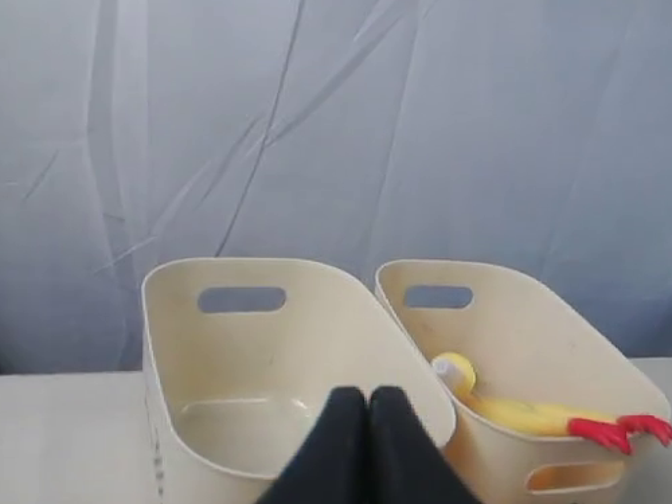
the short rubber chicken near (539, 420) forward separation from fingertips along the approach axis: 11 inches.
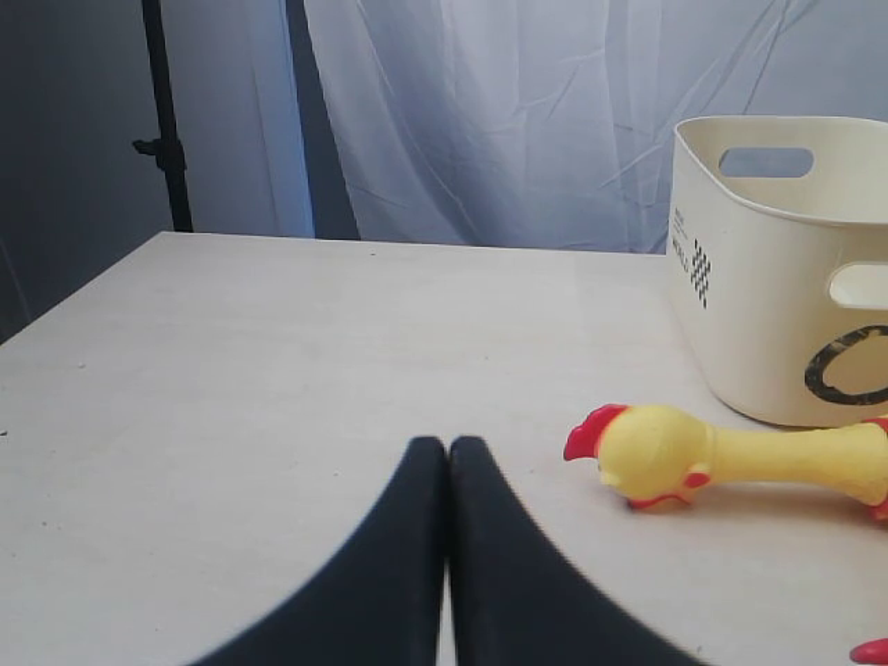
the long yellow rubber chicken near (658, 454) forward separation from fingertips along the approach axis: 8 inches.
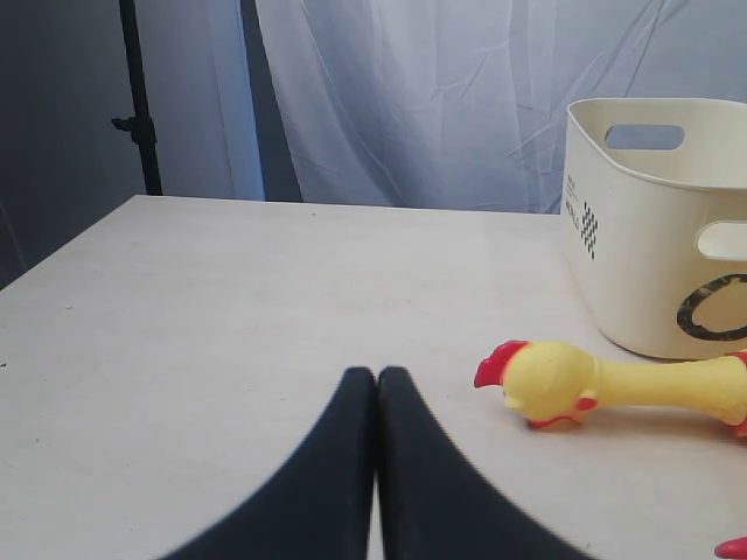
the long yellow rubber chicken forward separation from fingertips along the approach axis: 8 inches.
